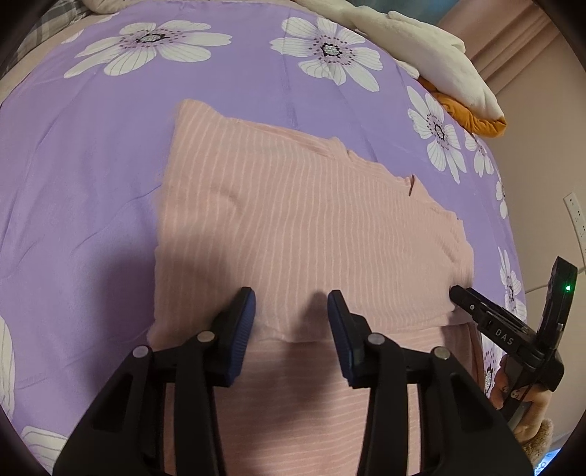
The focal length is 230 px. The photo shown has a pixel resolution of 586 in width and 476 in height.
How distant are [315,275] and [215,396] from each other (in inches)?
3.50

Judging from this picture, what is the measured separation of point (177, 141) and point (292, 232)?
0.088 metres

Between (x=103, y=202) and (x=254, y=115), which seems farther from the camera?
(x=254, y=115)

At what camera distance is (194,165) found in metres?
0.103

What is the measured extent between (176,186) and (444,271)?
254mm

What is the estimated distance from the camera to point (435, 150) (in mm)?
348

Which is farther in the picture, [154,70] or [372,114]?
[372,114]

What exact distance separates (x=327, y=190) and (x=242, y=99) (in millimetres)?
124

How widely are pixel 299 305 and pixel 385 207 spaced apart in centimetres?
12.7

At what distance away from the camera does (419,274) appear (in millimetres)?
180

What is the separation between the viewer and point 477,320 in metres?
0.155

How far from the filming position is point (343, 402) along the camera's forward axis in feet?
0.347

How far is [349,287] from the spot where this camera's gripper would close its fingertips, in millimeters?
38

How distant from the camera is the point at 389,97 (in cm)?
33.0

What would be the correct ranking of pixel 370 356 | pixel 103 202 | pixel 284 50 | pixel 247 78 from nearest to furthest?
pixel 370 356 < pixel 103 202 < pixel 247 78 < pixel 284 50

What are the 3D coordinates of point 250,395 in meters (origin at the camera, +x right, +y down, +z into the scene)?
(-0.021, 0.077, 0.090)

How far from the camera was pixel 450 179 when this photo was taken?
34.1 cm

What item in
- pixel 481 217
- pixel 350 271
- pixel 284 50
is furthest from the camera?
pixel 481 217

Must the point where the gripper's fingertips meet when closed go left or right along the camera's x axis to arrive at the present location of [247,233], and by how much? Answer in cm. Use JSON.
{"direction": "left", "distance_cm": 2.5}

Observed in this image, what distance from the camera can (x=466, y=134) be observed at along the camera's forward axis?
1.521 ft

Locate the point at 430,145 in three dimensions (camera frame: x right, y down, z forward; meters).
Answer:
(0.261, -0.179, 0.344)

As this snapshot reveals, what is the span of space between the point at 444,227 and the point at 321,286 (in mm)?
195

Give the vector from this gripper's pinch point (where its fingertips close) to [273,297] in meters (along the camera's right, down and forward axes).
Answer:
(-0.010, -0.004, -0.013)

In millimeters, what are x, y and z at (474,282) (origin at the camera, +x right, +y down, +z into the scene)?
(272, 64, 253)

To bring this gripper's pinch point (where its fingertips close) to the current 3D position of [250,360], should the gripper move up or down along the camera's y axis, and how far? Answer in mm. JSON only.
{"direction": "down", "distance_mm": 25}

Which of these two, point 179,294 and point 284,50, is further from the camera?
point 284,50

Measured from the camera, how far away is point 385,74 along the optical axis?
342 millimetres
